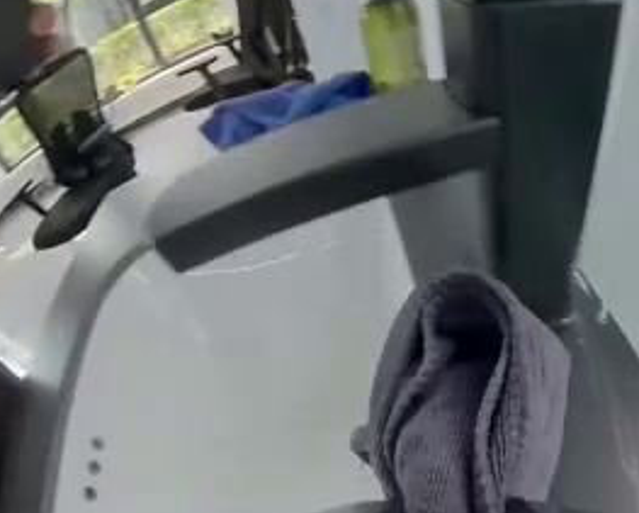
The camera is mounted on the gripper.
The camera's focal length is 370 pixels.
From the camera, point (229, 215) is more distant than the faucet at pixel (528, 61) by 1.2 in.
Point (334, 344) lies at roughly 9.2 in from the camera.
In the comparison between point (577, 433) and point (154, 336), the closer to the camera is point (577, 433).
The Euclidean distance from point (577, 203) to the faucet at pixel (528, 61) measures 2.3 in.
